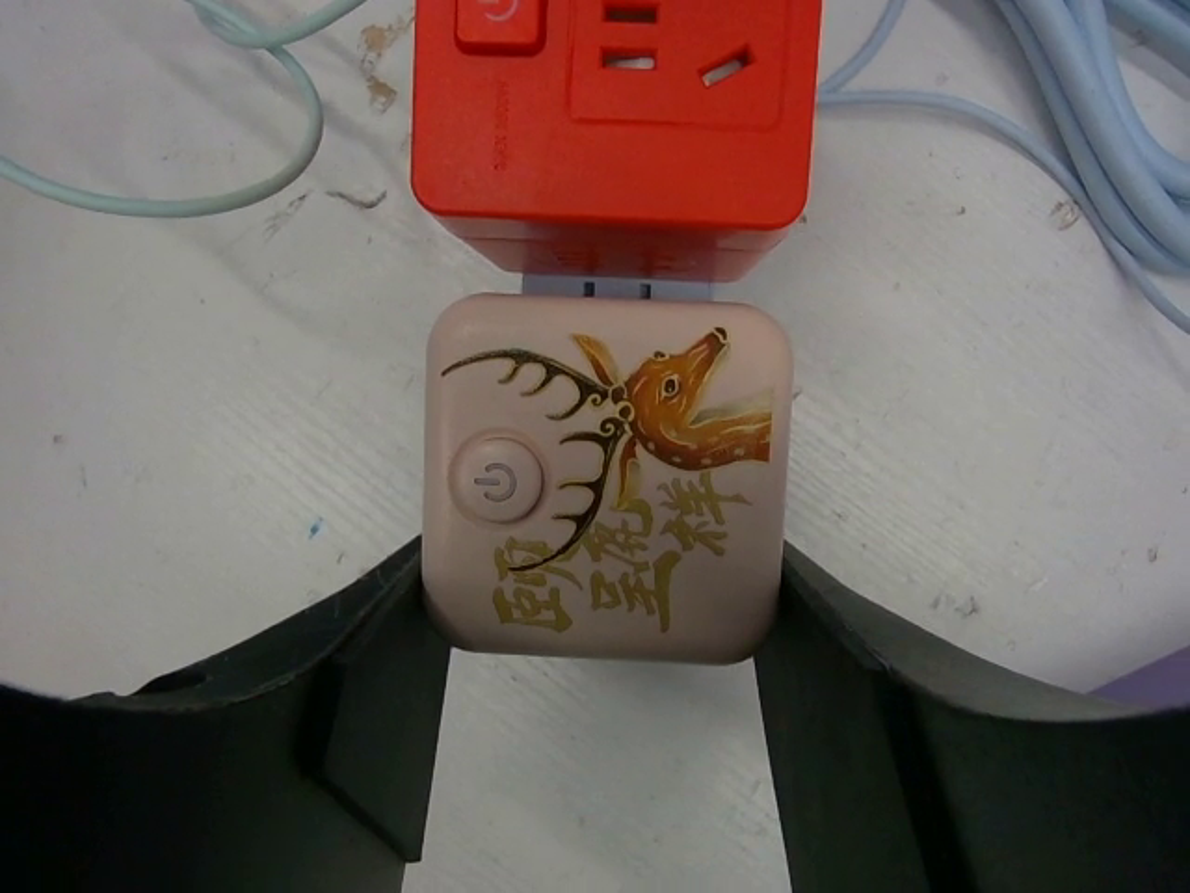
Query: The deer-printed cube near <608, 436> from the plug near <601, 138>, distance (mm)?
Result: Estimated: 42 millimeters.
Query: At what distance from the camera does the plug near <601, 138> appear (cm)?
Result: Around 10.3 centimeters.
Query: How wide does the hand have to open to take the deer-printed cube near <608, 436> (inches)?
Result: It measures about 2.1 inches.
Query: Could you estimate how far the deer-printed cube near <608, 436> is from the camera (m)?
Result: Roughly 0.108 meters from the viewpoint.
